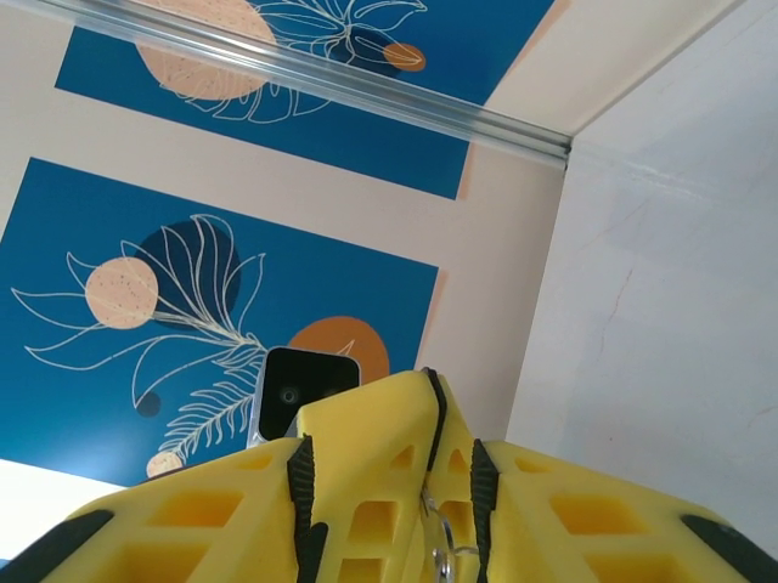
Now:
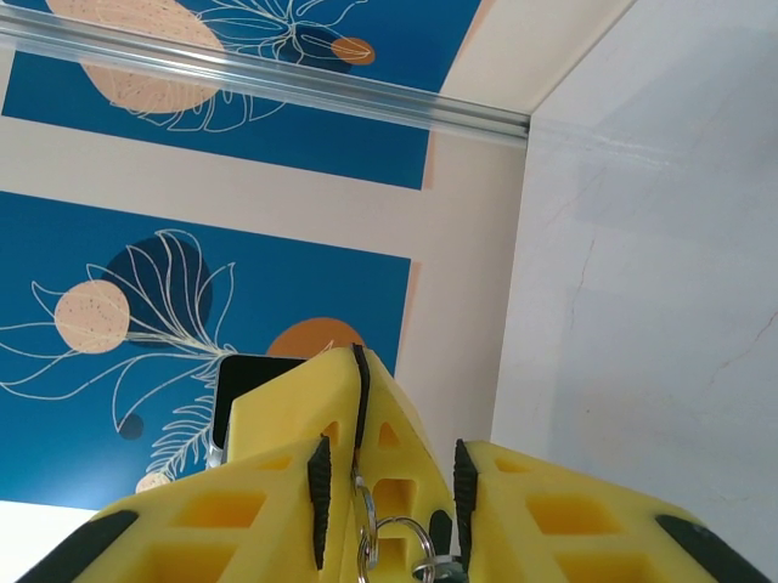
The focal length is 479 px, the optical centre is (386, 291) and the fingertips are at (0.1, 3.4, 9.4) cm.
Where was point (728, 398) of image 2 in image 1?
[765, 446]
